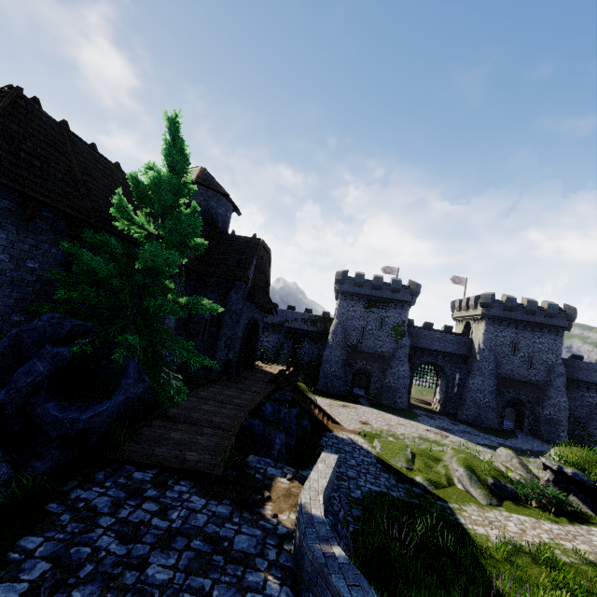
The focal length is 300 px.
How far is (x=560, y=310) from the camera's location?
128 ft

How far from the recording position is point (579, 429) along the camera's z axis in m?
39.2

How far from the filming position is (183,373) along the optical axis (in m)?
17.6

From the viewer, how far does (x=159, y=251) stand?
7.81 meters

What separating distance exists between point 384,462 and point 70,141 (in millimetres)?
18689

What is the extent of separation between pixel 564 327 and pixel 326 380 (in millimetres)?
31841

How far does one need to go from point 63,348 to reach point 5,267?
3.70m

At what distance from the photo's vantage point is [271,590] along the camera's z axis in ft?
14.5

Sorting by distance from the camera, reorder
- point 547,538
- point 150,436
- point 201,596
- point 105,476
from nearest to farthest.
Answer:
point 201,596 → point 105,476 → point 150,436 → point 547,538

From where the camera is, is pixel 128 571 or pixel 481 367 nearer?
pixel 128 571

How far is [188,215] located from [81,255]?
2787 millimetres

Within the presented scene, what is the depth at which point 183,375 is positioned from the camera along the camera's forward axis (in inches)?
693

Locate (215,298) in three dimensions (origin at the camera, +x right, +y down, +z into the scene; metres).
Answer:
(-5.00, 0.03, 18.09)

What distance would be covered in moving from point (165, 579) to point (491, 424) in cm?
4439

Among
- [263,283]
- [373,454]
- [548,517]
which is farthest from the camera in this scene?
[263,283]

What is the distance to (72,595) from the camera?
12.8 feet

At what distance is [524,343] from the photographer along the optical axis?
3956cm

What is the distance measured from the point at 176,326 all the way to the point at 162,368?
7.77 meters

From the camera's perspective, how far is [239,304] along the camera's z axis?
17.7m

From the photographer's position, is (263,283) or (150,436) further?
(263,283)

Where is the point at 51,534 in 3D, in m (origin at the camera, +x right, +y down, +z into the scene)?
(-3.96, 3.79, 4.79)

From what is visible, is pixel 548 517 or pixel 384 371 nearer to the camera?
pixel 548 517

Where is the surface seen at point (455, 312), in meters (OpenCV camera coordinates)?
(26.06, 2.24, 49.50)
